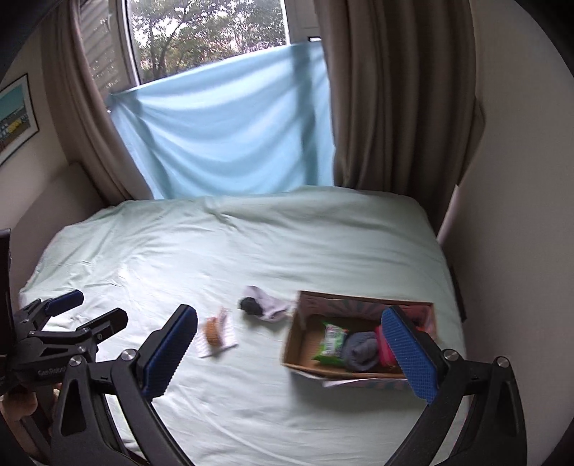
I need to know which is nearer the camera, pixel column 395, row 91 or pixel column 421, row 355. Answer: Looks like pixel column 421, row 355.
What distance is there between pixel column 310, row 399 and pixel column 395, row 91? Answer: It comes to 939mm.
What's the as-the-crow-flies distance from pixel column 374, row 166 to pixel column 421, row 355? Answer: They're about 817mm apart.
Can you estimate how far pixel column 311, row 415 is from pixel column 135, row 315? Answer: Approximately 613mm.
